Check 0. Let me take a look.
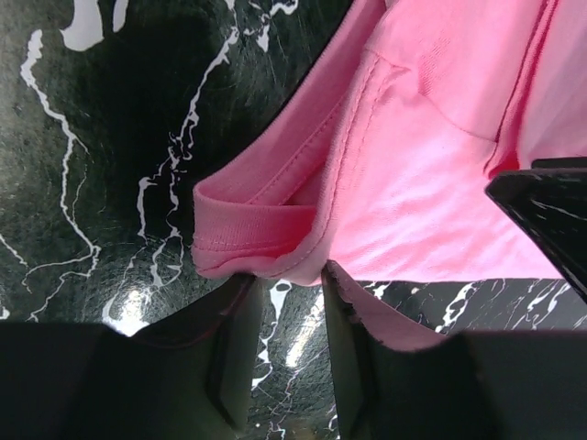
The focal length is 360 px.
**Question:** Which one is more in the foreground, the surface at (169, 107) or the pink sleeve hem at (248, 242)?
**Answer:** The surface at (169, 107)

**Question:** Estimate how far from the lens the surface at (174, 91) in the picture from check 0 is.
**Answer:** Around 100 mm

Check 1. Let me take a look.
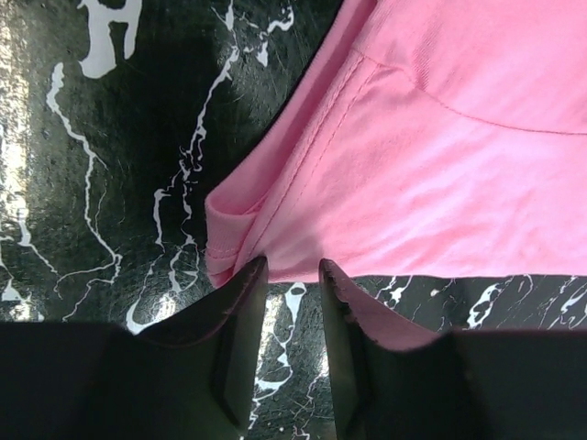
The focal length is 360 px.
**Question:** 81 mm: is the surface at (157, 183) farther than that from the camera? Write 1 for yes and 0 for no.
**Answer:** 1

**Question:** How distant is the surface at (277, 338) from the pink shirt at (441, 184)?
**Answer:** Around 108 mm

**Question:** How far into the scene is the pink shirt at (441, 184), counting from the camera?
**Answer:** Around 155 mm

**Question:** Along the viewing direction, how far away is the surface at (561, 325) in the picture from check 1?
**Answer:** Around 334 mm

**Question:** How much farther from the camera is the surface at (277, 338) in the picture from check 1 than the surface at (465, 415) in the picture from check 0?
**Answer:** 138 mm

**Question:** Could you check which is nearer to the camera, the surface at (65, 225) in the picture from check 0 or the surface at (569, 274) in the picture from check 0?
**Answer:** The surface at (65, 225) in the picture from check 0

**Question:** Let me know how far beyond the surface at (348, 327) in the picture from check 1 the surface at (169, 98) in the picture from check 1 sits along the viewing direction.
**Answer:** Around 26 mm

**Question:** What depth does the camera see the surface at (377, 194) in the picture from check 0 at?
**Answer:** Around 146 mm

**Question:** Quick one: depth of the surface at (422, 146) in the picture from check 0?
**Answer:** Around 141 mm

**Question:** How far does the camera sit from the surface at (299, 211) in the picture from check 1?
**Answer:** Around 135 mm

